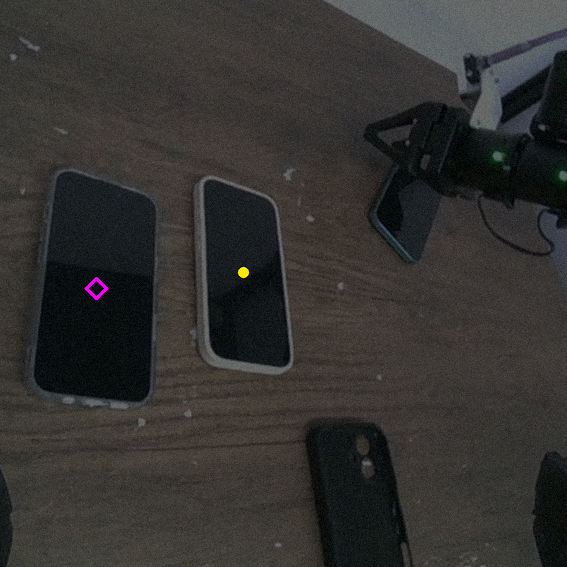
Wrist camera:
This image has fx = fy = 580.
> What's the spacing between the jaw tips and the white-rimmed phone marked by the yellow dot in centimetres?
33.5
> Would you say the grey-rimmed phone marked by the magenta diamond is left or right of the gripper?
left
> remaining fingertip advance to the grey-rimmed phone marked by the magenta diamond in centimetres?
24.6
